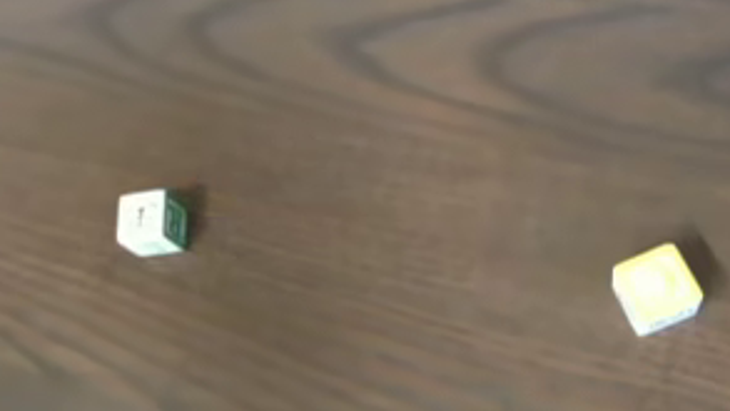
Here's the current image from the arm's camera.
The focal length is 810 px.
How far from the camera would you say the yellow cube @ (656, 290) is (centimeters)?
I'd say 37.0 centimeters.
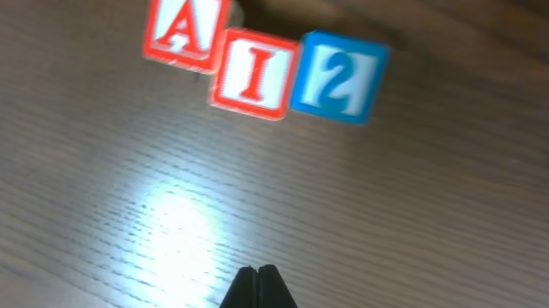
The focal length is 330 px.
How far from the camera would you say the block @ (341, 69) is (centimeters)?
I'd say 12.3 centimeters.
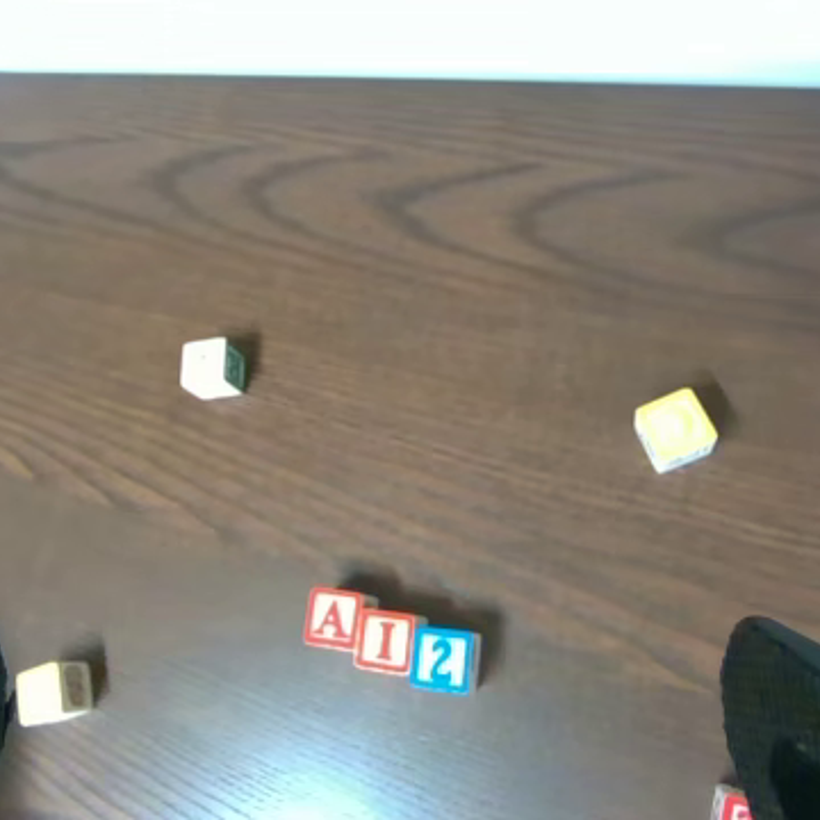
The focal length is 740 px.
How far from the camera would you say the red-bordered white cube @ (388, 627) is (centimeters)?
I'd say 38.5 centimeters.
